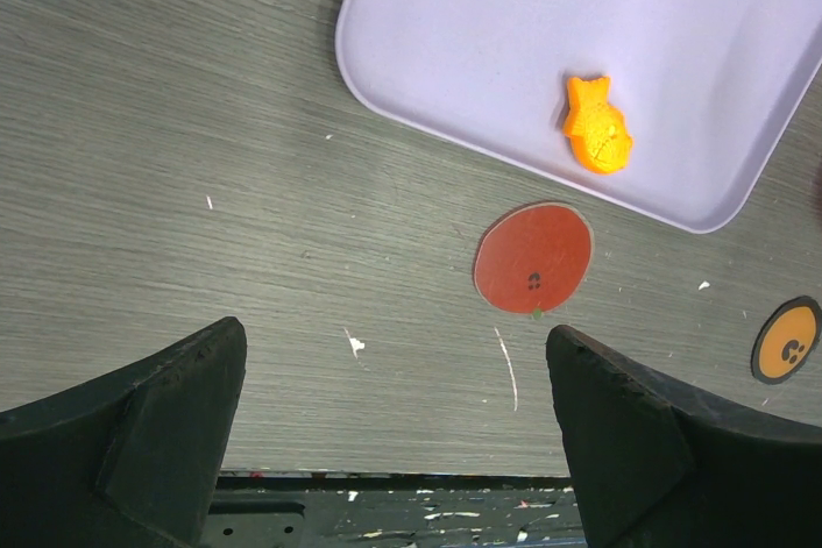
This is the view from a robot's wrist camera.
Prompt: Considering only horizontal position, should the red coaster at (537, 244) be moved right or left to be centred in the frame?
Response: left

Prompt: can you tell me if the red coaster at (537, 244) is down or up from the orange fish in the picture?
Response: down

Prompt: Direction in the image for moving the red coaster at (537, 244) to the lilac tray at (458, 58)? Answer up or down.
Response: up

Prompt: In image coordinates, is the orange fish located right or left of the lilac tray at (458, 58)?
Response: right

